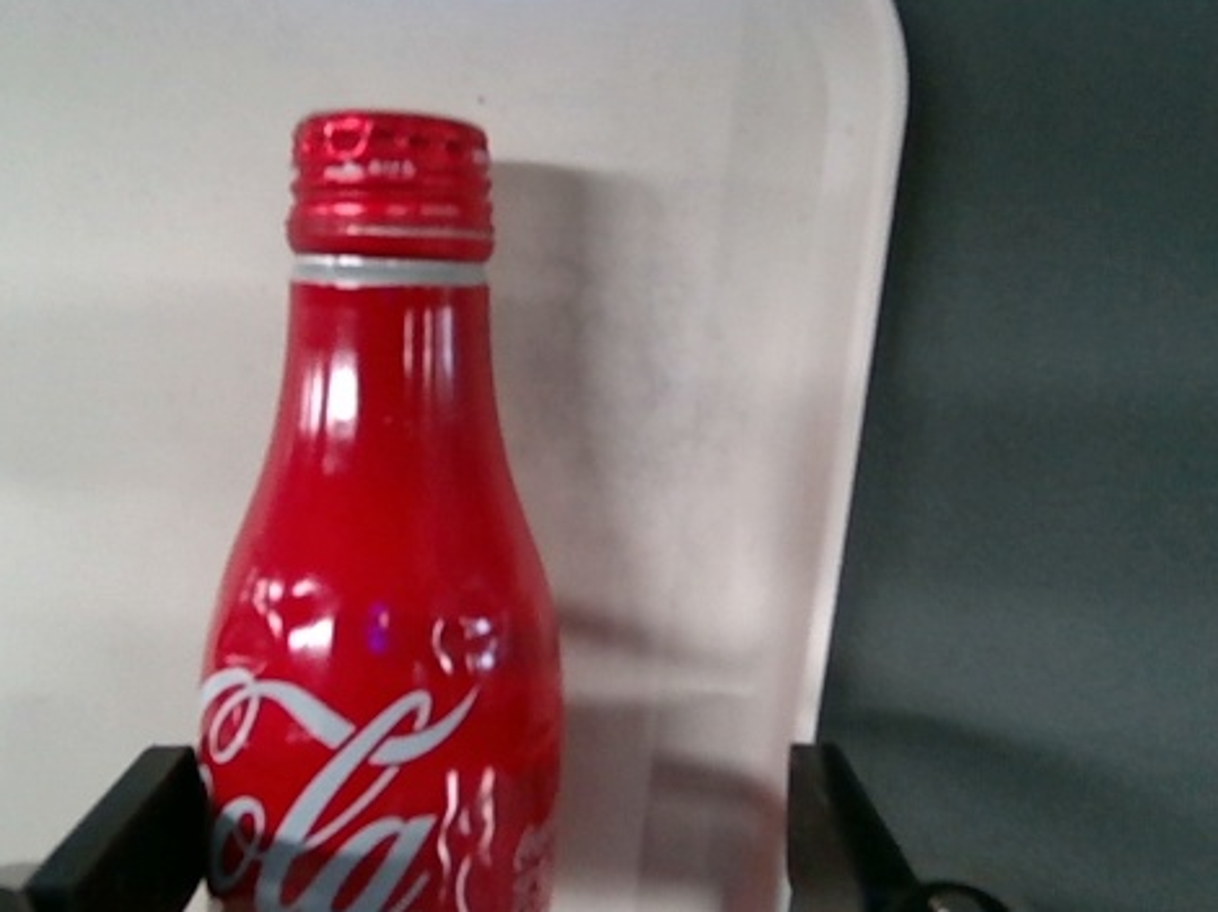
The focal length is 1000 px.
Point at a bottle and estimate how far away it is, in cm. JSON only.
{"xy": [384, 656], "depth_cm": 12.5}
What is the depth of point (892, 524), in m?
0.168
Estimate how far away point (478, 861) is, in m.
0.131
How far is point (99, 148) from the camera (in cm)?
17.8
